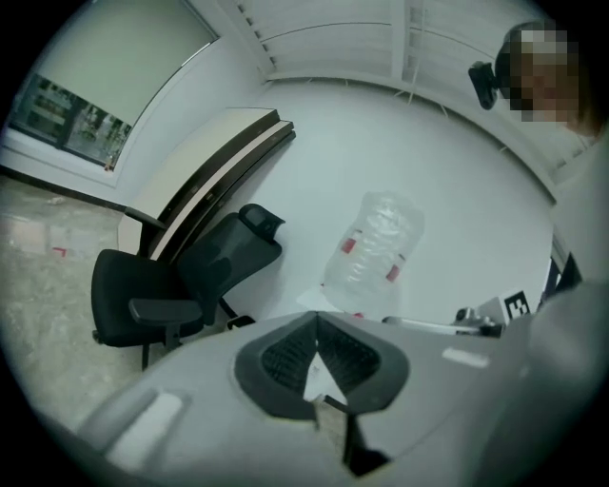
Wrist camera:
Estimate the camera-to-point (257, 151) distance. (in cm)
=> 94.7
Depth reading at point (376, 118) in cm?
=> 96.7
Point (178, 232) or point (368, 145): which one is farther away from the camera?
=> point (368, 145)
